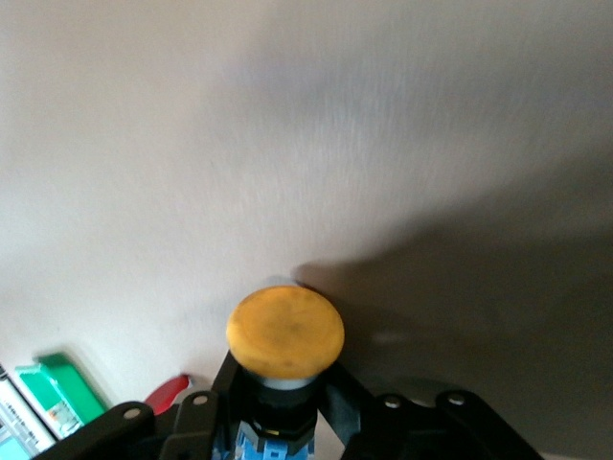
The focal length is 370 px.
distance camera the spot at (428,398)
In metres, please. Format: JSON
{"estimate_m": 0.128}
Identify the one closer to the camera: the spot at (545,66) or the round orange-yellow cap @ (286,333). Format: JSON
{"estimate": "spot at (545,66)"}
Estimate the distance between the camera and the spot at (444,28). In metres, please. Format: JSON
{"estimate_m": 0.077}
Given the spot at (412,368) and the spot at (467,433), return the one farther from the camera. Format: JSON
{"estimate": "spot at (412,368)"}
